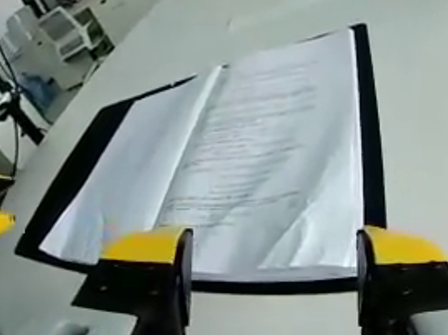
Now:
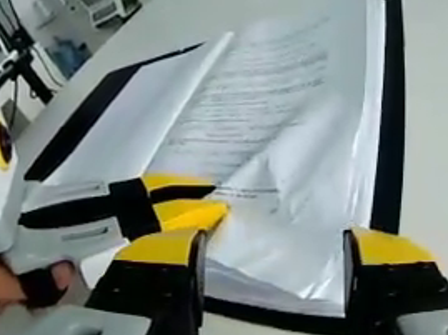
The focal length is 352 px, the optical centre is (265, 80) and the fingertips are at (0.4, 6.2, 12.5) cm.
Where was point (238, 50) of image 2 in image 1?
[230, 81]
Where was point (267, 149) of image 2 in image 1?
[275, 162]
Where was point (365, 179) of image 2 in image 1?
[359, 177]
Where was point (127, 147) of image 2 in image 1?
[144, 173]
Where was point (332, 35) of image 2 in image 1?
[313, 64]
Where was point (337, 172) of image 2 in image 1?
[341, 173]
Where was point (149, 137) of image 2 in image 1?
[163, 163]
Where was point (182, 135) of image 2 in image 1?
[194, 158]
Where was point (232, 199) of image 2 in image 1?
[253, 207]
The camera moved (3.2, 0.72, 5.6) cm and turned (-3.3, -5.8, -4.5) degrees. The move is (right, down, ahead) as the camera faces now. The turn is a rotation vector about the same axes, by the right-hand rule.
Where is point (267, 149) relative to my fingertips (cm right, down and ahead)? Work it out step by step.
Match in image 1: (275, 162)
Lens distortion: small
With the camera's turn undone = (275, 162) rotated by (3.3, 5.8, 4.5) degrees = (305, 143)
Shift in x = 305 − 267 = 38 px
Pixels from centre = 305 − 265 = 40 px
Depth = (focal length × move right − pixels from centre × move ahead) ÷ shift = (352 × 3.2 − 40 × 5.6) ÷ 38 = (1126.4 − 224) ÷ 38 = 902.4 ÷ 38 = 23.7 cm
Right of the camera = (x − centre x) × depth ÷ focal length = (267 − 265) × 23.7 ÷ 352 = 0.1 cm
Down from the camera = (y − centre y) × depth ÷ focal length = (149 − 80) × 23.7 ÷ 352 = 4.6 cm
From the fingertips = (right, down, depth) − fingertips = (0.1, 4.6, 23.7) − (0.4, 6.2, 12.5) = (-0.3, -1.6, 11.2) cm
Would the fingertips close on that exact spot? no
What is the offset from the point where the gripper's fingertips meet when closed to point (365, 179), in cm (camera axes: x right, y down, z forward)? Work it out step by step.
Match in image 1: (359, 177)
Lens distortion: small
With the camera's turn undone = (359, 177) rotated by (3.3, 5.8, 4.5) degrees = (389, 167)
Shift in x = 389 − 365 = 24 px
Pixels from centre = 389 − 265 = 124 px
Depth = (focal length × move right − pixels from centre × move ahead) ÷ shift = (352 × 3.2 − 124 × 5.6) ÷ 24 = (1126.4 − 694.4) ÷ 24 = 432 ÷ 24 = 18.0 cm
Right of the camera ≈ 5.4 cm
Down from the camera ≈ 5.3 cm
From the fingertips = (right, down, depth) − fingertips = (5.4, 5.3, 18.0) − (0.4, 6.2, 12.5) = (5.0, -0.9, 5.5) cm
Would the fingertips close on that exact spot? no
